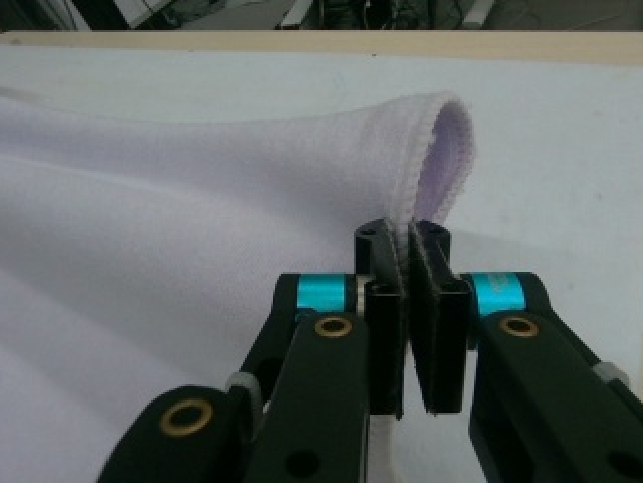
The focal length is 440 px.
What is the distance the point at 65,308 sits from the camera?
0.761ft

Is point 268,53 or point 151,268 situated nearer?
point 151,268

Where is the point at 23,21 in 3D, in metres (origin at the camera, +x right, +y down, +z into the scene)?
(-0.703, -0.521, 1.082)

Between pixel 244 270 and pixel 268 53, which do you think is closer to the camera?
pixel 244 270

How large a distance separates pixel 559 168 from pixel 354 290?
0.603 ft

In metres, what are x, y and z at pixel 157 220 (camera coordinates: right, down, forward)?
(-0.070, -0.009, 0.194)

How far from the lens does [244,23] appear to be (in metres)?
1.95

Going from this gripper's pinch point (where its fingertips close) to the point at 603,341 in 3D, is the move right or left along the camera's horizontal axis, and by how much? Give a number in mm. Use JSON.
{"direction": "right", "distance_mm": 91}

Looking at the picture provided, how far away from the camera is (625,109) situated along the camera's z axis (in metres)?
0.23

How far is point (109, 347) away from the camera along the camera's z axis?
0.21 m

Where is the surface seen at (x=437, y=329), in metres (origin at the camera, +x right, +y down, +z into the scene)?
(0.021, 0.016, 0.077)

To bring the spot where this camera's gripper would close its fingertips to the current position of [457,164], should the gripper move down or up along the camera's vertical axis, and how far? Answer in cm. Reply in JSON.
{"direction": "up", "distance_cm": 3.5}

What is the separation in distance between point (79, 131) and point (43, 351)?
11.2 cm

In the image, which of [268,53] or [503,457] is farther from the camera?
[268,53]

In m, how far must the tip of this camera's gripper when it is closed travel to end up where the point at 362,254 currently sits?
0.02

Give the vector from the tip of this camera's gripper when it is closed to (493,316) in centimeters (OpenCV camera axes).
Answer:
(1.2, 0.6, -4.1)

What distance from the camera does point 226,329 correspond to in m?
0.17

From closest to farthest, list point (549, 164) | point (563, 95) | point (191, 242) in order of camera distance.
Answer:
1. point (191, 242)
2. point (549, 164)
3. point (563, 95)

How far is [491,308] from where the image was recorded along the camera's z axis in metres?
0.08

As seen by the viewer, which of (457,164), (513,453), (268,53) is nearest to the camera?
(513,453)

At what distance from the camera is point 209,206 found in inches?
7.54

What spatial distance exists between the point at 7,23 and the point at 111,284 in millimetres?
1206

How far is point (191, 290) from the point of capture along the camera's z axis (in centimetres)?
18.0

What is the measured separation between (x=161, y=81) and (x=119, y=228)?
10.20 inches

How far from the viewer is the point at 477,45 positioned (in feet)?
1.06

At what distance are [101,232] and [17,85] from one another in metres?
0.42

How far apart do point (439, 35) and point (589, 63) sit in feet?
0.40
